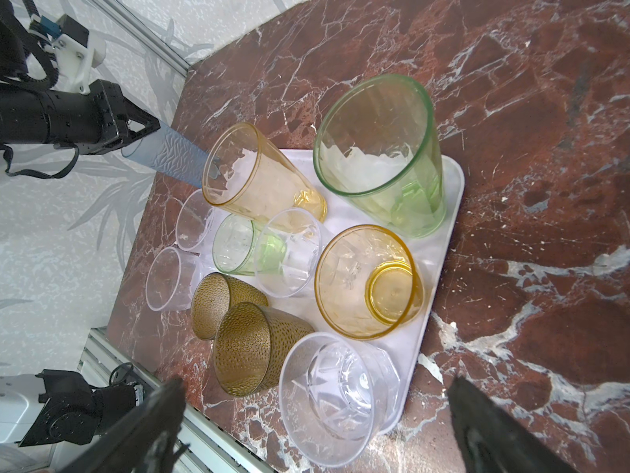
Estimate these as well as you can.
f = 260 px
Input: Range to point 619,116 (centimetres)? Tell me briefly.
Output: That's 22.0 cm.
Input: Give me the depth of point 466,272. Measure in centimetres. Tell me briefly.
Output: Looks like 25.1 cm.
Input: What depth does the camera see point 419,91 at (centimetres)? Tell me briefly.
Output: 16.4 cm or so.
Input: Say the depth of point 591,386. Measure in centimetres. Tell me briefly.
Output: Somewhere near 18.9 cm.
